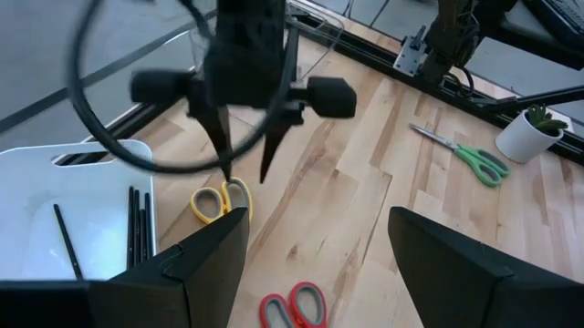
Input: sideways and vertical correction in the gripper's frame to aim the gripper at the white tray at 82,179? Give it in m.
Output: 0.251 meters to the left / 0.071 meters down
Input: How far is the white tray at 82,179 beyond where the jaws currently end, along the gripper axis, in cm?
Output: 21.0 centimeters
